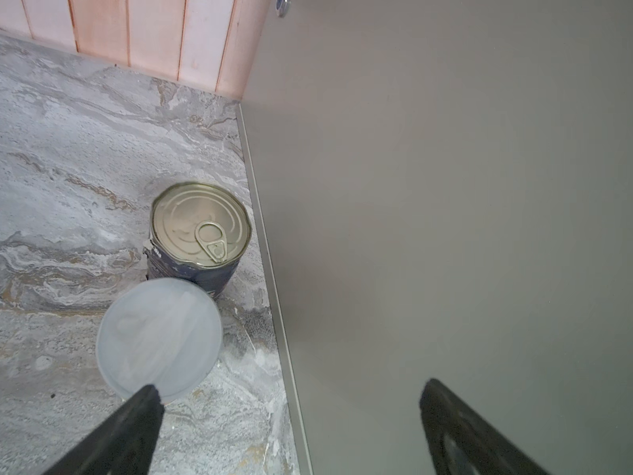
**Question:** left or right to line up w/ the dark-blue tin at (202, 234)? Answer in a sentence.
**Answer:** Relative to the end effector, the dark-blue tin at (202, 234) falls on the left.

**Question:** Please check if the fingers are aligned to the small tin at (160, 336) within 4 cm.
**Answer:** No.

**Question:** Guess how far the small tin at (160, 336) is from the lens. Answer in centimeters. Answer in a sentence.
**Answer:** The small tin at (160, 336) lies at roughly 17.2 cm from the camera.

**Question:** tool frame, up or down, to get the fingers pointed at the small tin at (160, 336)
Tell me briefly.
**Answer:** The gripper should go down.

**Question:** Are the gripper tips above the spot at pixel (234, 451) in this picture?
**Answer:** Yes.

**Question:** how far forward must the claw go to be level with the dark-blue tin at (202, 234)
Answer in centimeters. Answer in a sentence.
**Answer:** The axial distance from the jaws to the dark-blue tin at (202, 234) is 12.0 cm.

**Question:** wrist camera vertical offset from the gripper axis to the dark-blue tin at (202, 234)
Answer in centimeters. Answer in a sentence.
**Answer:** Viewed through the wrist-mounted camera, the dark-blue tin at (202, 234) is displaced vertically from the gripper's boresight by 0.5 cm up.

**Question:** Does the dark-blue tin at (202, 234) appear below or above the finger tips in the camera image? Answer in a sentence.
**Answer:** The dark-blue tin at (202, 234) appears above the finger tips in the camera image.

